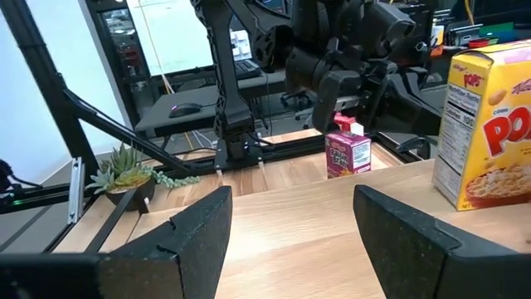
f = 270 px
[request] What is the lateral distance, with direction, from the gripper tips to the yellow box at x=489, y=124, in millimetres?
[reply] 136 millimetres to the right
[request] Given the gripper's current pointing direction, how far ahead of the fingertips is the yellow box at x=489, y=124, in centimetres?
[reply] 7.7 centimetres
